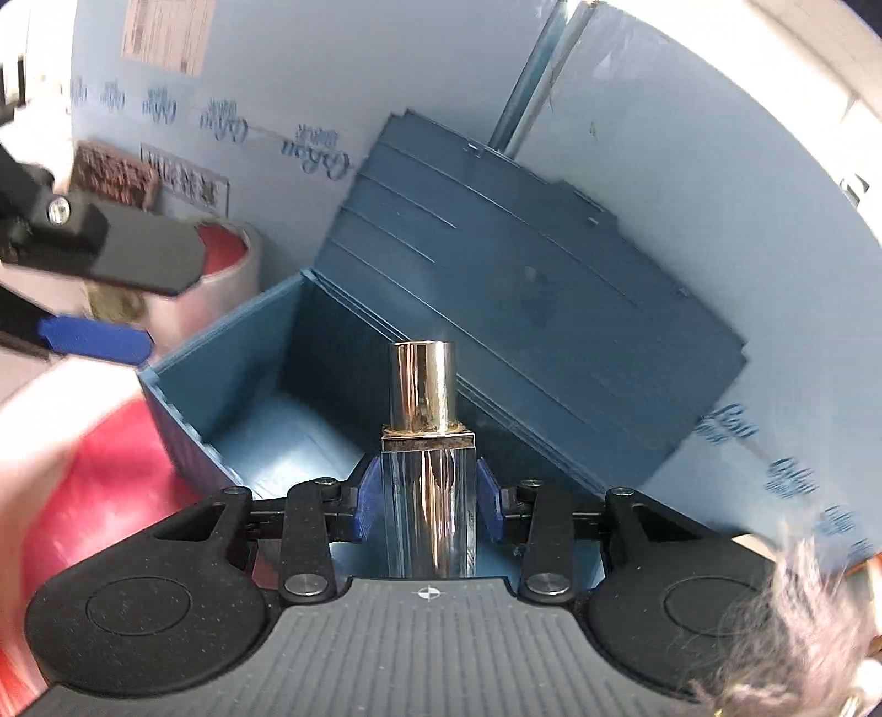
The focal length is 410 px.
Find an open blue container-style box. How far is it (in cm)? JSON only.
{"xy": [265, 375], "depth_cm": 23.6}
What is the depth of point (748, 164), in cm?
11.2
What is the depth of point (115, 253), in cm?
6.6
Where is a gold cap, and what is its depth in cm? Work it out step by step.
Location: (423, 386)
Endpoints: (424, 341), (424, 432)
Size in pixels = 432 - 341 = 91 px
Physical size ≈ 3.2 cm
Distance = focal length * physical size / size in pixels = 410 * 3.2 / 91 = 14.4 cm
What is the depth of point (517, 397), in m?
0.19
